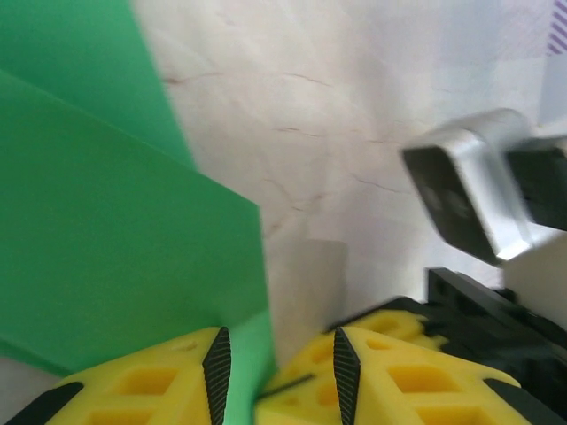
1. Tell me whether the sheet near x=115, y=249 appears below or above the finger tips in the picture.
Above.
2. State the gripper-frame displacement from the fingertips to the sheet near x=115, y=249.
Left by 1.5 inches, then up by 1.2 inches, then back by 0.1 inches.
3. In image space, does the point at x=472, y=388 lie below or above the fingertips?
Below.
